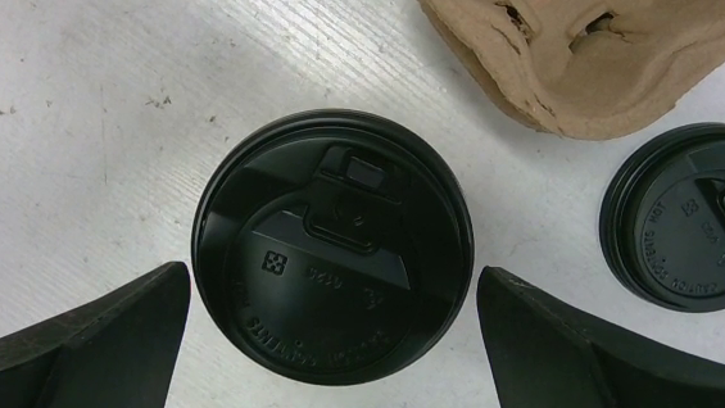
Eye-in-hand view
is the loose black lid @ (690, 235) on the gripper's right side
Answer:
yes
Is the gripper going to be short of the loose black lid @ (690, 235) even after moving 7.6 cm in the direction it points?
Answer:
no
